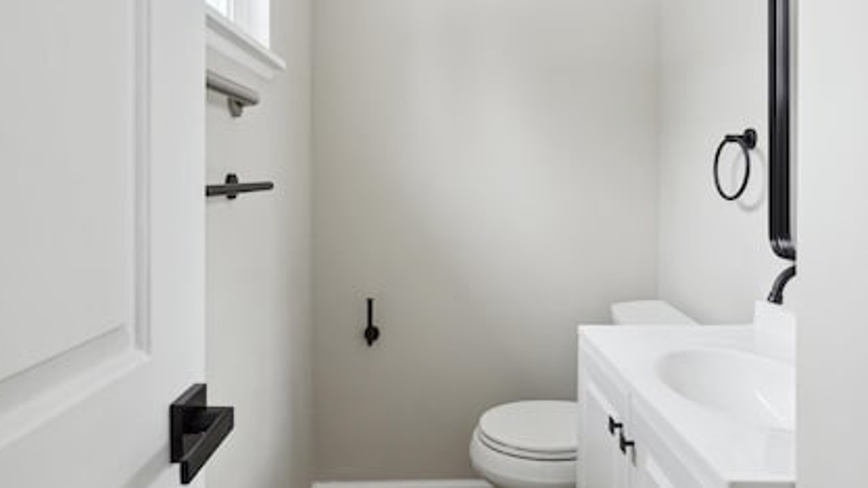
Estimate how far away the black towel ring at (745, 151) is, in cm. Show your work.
Edges: (747, 127), (732, 203)
Real size ≈ 21.1 cm
Size in the image = √((747 − 732)² + (203 − 127)²) = 77 px
Focal length ≈ 680 px
Depth = focal length × real size ÷ size in the image = 680 × 21.1 ÷ 77 = 186.3 cm
